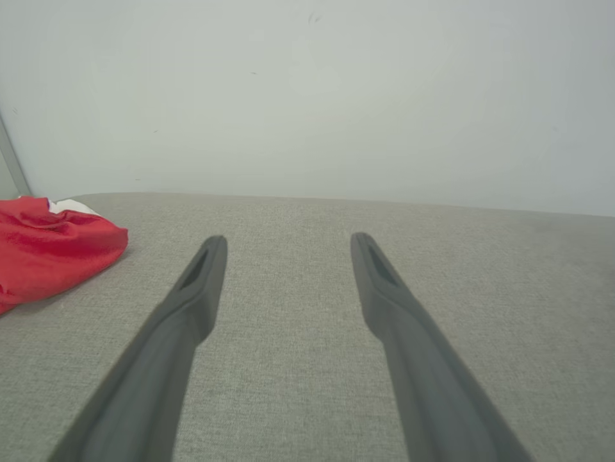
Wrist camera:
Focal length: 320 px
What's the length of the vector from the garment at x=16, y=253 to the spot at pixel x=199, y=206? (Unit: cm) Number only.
21.6
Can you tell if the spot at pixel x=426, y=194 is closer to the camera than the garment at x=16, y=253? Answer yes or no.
no
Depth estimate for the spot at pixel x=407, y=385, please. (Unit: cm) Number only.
6.3
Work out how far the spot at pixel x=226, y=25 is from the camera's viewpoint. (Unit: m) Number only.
0.532
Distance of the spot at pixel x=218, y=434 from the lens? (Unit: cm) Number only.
18.8
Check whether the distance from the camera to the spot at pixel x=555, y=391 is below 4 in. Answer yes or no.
no
